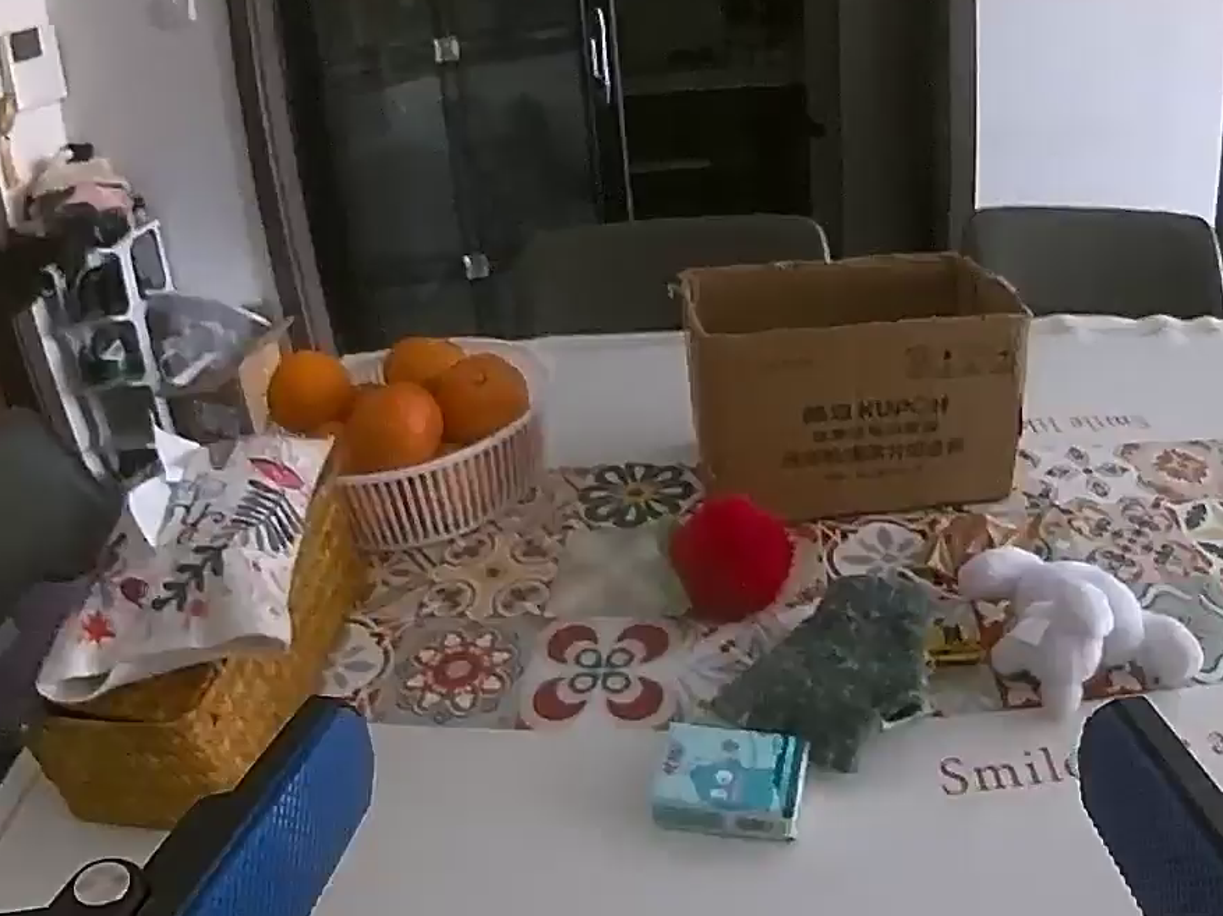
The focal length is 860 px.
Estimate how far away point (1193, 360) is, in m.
0.845
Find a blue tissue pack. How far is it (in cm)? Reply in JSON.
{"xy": [723, 780], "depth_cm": 39.7}
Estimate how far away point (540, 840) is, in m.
0.399
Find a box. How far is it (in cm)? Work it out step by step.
Pixel: (862, 384)
Edges: (692, 398), (1024, 375)
Span in the image = √((1024 - 692)² + (398 - 375)²) = 333 px
Actual span ≈ 23.4 cm
Distance from the camera = focal length × actual span / span in the image = 860 × 23.4 / 333 = 60.4 cm
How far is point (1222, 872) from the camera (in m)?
0.070
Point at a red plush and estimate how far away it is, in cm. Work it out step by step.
Pixel: (731, 554)
Edges: (687, 516), (772, 601)
Span in the image = √((772 - 687)² + (601 - 516)²) = 120 px
Actual span ≈ 7.5 cm
Distance from the camera = focal length × actual span / span in the image = 860 × 7.5 / 120 = 53.8 cm
